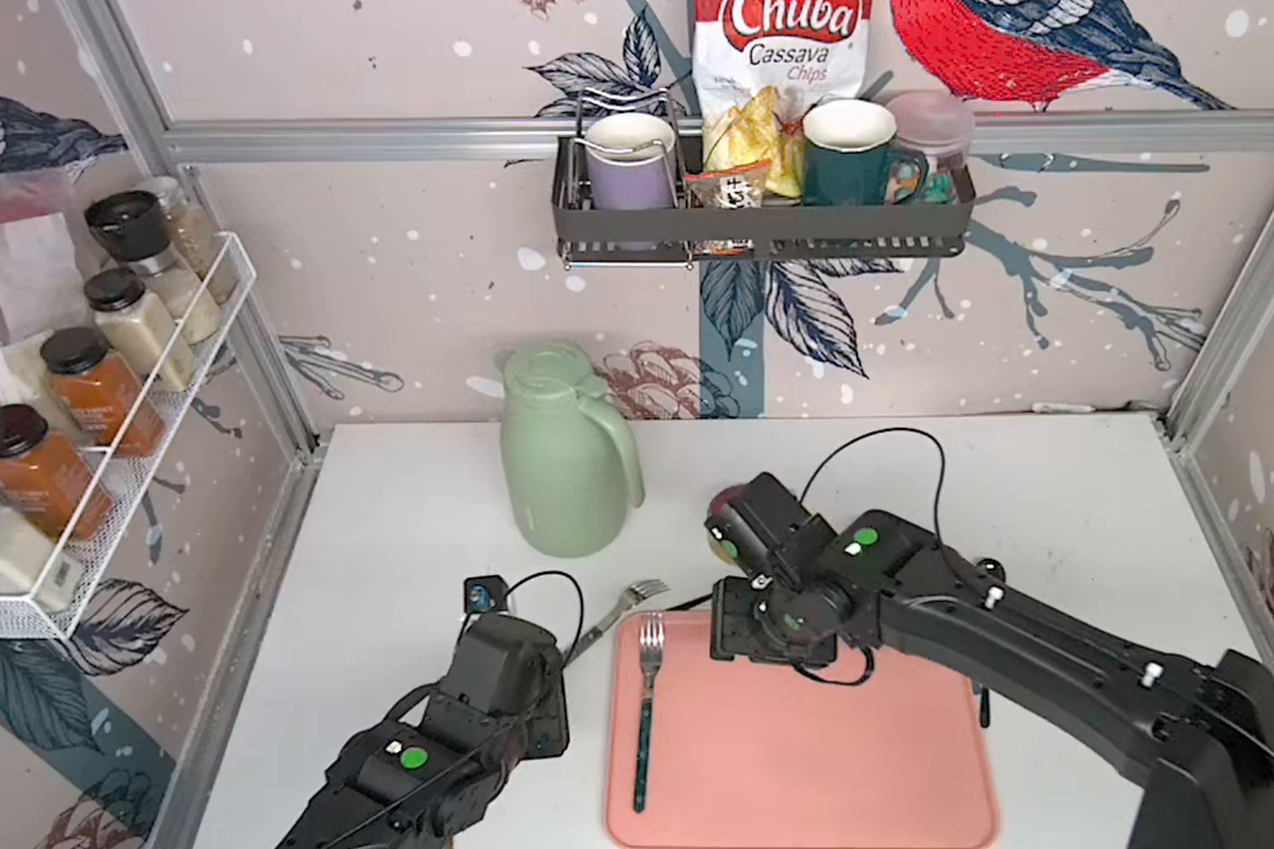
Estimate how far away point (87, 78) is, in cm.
86.6
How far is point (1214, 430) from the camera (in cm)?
123.7
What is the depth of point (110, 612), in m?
0.886
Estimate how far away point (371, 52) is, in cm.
90.9
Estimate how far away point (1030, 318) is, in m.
1.200
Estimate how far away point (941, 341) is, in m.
1.228
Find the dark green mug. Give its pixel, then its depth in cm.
(852, 159), 84.1 cm
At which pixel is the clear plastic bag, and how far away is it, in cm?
(26, 252), 71.5 cm
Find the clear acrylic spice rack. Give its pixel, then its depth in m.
(35, 588), 0.632 m
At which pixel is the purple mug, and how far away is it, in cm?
(629, 155), 81.0 cm
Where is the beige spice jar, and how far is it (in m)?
(135, 323), 0.770 m
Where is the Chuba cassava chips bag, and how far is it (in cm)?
(787, 15), 80.6 cm
